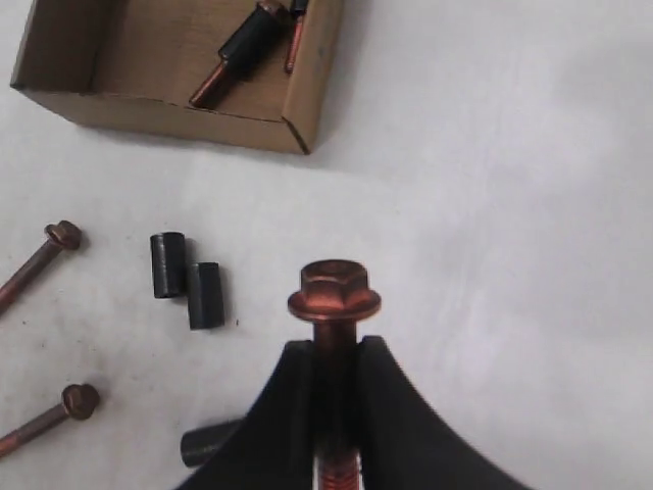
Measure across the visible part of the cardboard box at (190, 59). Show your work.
Real size ~ 15.4 cm
Opposite edges: (23, 37), (327, 78)
Size in pixels = sqrt((327 - 23)**2 + (78 - 37)**2) = 307 px
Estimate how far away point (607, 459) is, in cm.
22.7
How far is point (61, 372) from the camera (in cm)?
27.7
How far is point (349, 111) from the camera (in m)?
0.274
